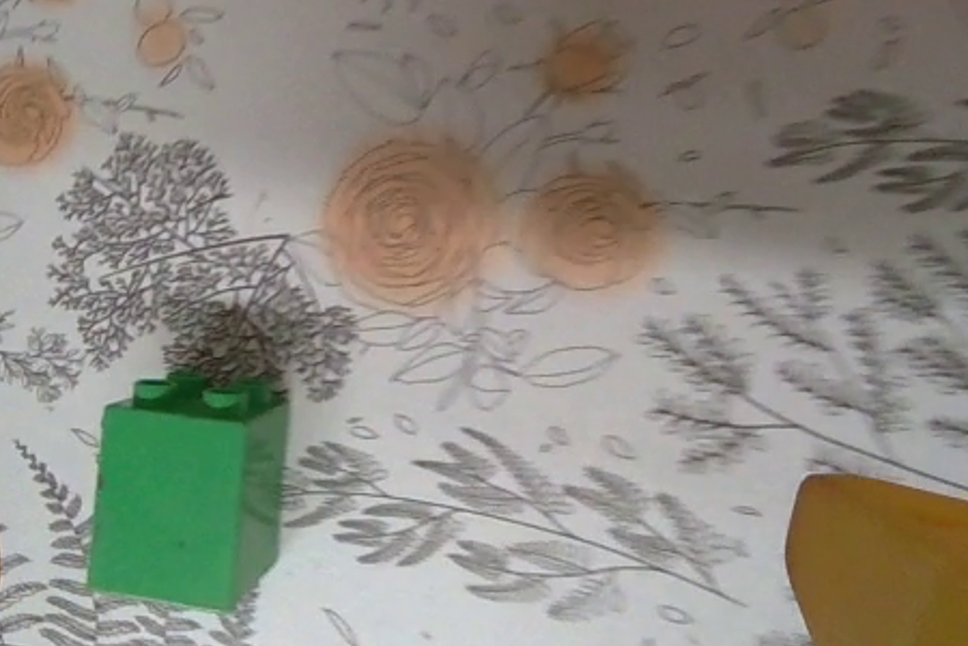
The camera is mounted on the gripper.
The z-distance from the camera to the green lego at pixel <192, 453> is 0.170 m.
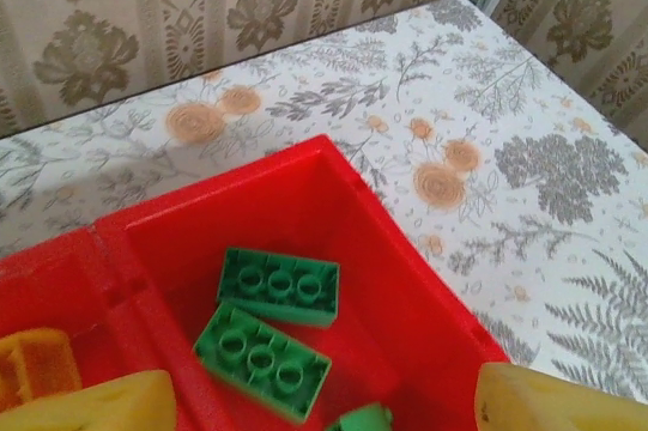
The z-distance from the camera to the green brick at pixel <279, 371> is 0.226 m.
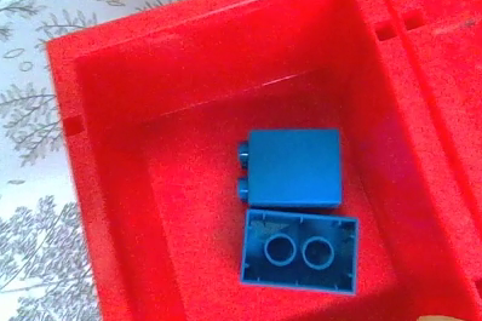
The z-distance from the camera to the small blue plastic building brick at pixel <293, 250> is 0.201 m.
